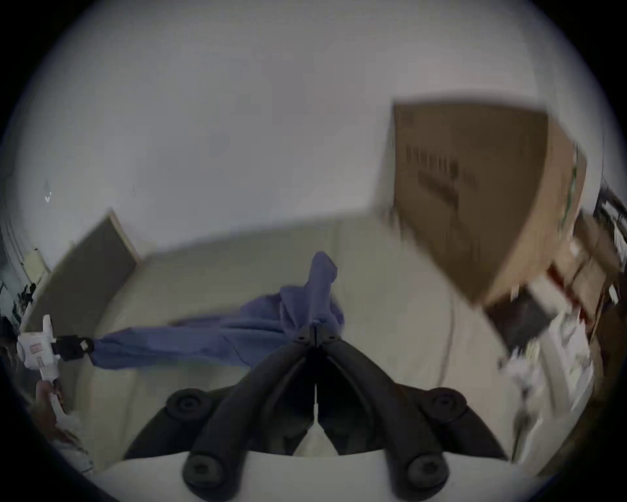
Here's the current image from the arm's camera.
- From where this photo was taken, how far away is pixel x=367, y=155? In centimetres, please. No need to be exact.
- ~66cm
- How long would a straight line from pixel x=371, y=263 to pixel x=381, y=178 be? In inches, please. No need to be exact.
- ~16in
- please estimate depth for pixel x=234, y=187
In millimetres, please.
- ~695mm
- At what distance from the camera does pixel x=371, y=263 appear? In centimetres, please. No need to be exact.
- ~52cm
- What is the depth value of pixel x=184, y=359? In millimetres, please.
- ~336mm
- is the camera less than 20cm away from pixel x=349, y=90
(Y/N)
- N
